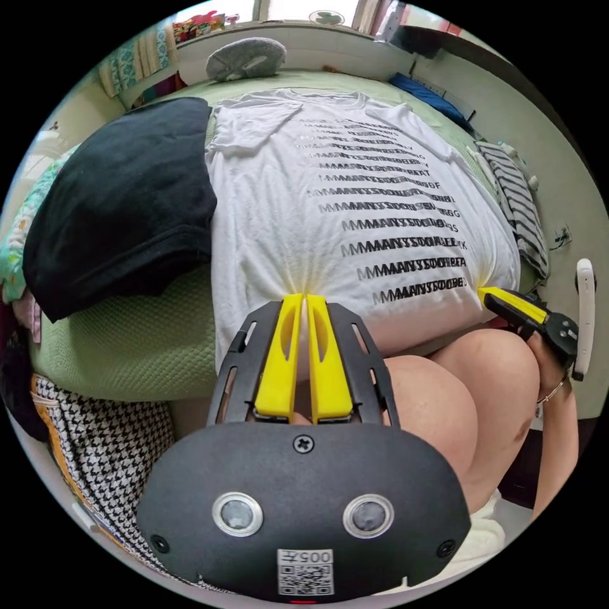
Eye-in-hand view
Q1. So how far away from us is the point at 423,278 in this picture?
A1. 16.6 cm

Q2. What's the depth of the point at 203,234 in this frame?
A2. 12.3 cm

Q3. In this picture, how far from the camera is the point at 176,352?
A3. 14.9 cm

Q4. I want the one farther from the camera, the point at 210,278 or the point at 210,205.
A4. the point at 210,278

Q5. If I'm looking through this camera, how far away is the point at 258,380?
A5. 7.1 cm

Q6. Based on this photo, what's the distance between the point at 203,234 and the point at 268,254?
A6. 6.1 cm

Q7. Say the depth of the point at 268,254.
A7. 15.7 cm

